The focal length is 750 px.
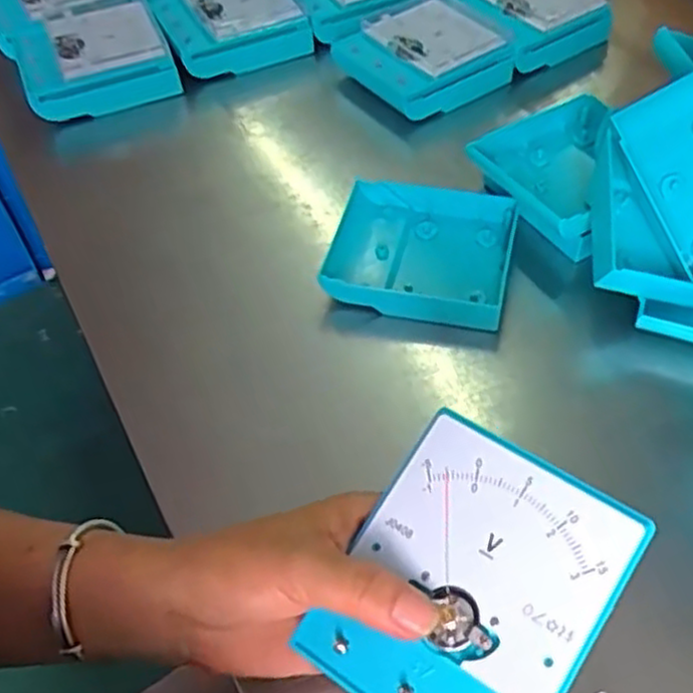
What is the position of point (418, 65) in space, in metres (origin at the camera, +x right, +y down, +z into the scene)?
(0.059, -0.224, 0.602)

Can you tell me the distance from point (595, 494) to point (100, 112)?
0.52 m

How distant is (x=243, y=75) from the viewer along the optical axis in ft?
2.18

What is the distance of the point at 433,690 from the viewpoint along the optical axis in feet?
0.89

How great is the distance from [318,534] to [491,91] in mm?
451

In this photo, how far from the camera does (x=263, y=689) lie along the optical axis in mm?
362

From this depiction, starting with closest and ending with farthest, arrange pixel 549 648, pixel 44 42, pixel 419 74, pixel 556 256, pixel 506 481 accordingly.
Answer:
pixel 549 648 < pixel 506 481 < pixel 556 256 < pixel 419 74 < pixel 44 42

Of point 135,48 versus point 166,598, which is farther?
point 135,48

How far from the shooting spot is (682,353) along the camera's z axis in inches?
17.59

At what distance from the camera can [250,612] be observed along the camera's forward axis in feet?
0.95

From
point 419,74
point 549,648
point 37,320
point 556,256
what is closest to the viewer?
point 549,648

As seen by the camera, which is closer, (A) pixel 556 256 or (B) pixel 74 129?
(A) pixel 556 256

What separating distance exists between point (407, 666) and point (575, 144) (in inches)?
16.04

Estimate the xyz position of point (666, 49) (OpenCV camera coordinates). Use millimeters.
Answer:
(220, -204, 501)

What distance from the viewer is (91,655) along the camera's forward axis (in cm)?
32.4

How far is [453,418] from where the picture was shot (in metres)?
0.31

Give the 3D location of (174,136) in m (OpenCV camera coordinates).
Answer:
(-0.140, -0.174, 0.644)

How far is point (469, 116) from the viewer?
0.62 m

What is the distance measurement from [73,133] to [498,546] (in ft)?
1.69

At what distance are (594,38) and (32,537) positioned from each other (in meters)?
0.58

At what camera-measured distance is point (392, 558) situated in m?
0.29

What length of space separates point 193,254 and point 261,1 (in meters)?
0.26

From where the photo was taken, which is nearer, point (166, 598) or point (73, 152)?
point (166, 598)
